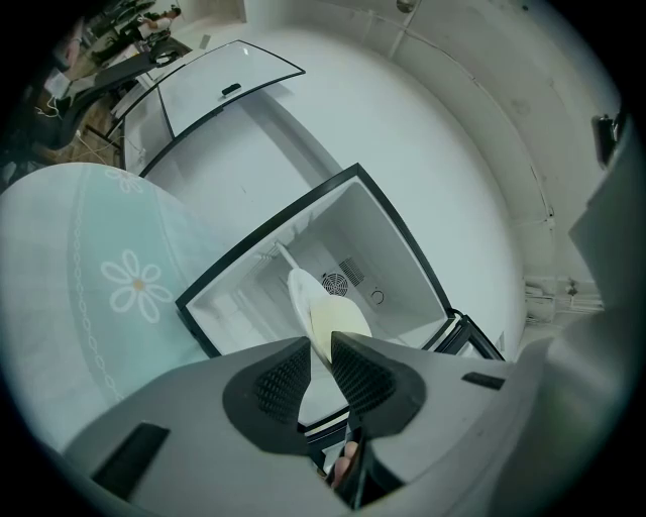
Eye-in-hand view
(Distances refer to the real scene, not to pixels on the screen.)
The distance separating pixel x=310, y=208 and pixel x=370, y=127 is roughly 39.4 inches.
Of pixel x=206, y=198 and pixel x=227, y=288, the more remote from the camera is pixel x=206, y=198.
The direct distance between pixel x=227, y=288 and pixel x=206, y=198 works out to 32.9 inches.
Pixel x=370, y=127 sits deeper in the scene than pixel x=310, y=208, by 21.4 inches.
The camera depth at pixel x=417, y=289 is 12.3 inches.
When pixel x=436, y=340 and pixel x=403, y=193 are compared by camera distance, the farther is pixel x=403, y=193.
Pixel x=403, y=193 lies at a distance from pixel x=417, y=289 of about 28.3 inches.
